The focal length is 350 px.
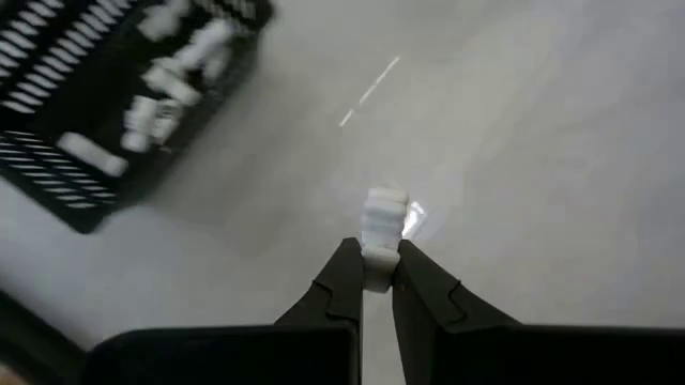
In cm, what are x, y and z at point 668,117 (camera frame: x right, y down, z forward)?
(24.3, -5.9, 25.9)

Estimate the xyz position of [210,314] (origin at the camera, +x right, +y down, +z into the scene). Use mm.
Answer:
(-88, 77, 224)

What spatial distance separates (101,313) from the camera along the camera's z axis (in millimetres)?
219

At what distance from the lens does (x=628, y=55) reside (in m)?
0.261

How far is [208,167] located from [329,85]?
10.0cm

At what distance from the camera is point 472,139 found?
0.247m

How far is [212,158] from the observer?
23.2 cm

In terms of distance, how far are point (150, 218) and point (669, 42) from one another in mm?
401

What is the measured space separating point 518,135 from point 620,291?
13.4cm

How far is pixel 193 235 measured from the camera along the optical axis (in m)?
0.227

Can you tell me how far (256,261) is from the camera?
9.01 inches

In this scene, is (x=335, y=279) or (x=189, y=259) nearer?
(x=335, y=279)

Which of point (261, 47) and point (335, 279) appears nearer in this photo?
point (335, 279)

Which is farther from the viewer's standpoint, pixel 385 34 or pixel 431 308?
pixel 385 34

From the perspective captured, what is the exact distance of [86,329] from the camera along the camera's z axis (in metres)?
0.217

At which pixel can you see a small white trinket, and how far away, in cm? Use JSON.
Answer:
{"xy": [382, 221], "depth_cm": 10.6}

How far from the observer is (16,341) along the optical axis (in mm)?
199

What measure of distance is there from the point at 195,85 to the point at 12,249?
0.156 m
